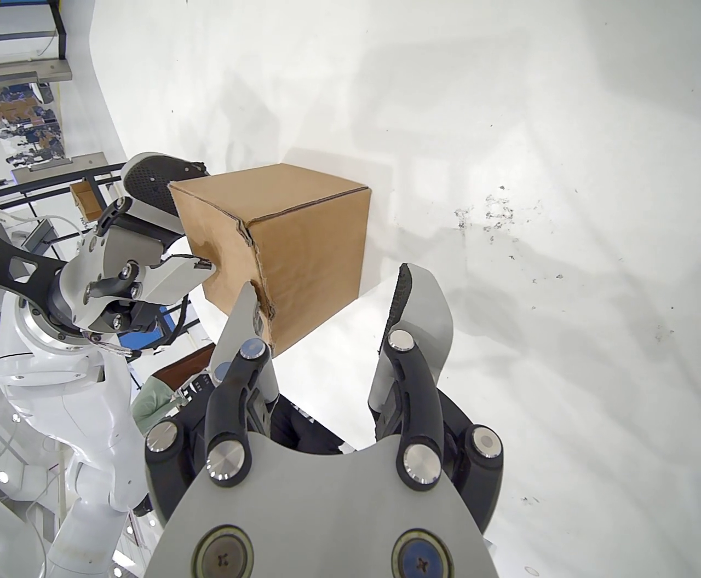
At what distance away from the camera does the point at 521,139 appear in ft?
0.300

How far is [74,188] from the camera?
945mm

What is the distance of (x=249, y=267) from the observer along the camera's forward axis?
0.377 feet

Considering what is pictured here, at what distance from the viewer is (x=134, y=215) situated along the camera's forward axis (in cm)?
17.0

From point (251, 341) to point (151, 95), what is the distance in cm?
36.0

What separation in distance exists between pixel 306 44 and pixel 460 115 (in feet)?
0.313

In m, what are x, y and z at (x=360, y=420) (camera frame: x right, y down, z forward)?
(0.026, 0.153, 0.282)

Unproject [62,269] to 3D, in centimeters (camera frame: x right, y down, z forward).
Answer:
(-19.6, -0.8, 17.9)

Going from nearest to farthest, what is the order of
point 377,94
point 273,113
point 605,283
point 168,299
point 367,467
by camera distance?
point 367,467 < point 605,283 < point 377,94 < point 168,299 < point 273,113

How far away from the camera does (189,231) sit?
0.152 meters

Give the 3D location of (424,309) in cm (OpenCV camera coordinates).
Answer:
(2.9, 1.0, 8.7)

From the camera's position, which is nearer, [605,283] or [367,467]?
[367,467]

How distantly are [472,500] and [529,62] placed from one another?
13.1 centimetres

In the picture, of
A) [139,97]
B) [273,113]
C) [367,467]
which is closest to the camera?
[367,467]

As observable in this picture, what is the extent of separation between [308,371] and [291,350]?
3.3 cm

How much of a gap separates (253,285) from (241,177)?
0.066 meters

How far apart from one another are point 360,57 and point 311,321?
13.8cm

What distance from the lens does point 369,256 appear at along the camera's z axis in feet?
0.559

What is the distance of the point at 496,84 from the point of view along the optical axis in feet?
0.292

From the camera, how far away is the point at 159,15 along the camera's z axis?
21.3 centimetres

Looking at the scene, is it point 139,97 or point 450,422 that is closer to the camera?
point 450,422

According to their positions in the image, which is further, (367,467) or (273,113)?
(273,113)

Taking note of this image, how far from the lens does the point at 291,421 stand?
1089 mm
